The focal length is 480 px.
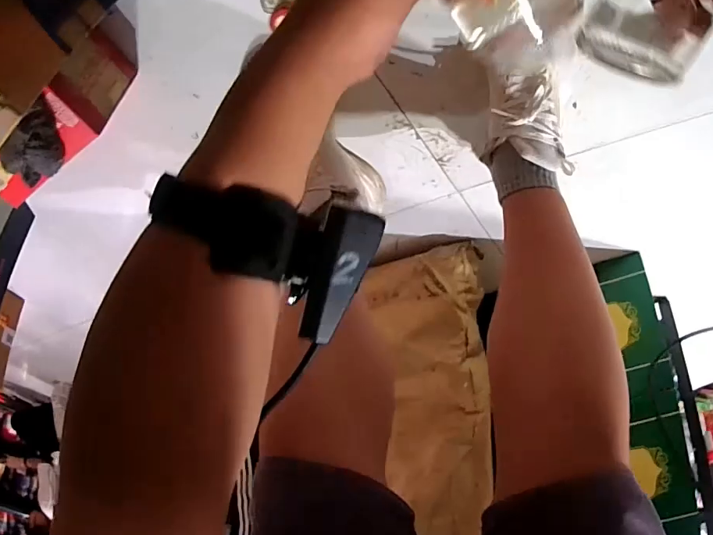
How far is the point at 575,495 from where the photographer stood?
0.966ft

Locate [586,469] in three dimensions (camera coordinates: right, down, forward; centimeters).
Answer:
(15.8, 15.2, 29.9)

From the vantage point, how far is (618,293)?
797mm

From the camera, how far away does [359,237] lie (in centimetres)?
23.2

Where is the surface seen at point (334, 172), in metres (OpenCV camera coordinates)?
(-0.028, -0.113, 0.572)

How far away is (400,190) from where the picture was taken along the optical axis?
707 millimetres

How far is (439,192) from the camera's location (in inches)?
27.90

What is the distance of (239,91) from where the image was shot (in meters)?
0.202

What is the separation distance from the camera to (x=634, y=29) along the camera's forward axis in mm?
206

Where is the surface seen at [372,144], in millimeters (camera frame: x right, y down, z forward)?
(19, -164, 633)

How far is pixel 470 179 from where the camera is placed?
0.679m

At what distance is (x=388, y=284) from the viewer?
82.0cm
